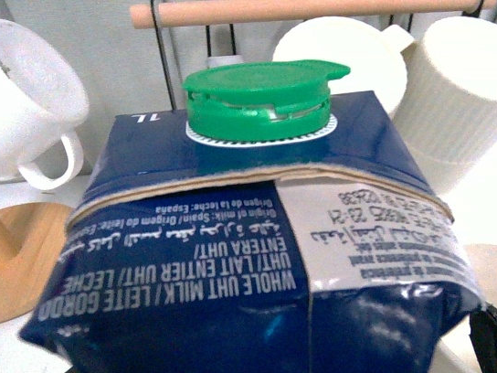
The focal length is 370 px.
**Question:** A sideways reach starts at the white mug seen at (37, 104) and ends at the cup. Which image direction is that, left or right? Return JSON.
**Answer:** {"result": "right"}

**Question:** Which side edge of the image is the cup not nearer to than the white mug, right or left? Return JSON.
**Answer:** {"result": "left"}

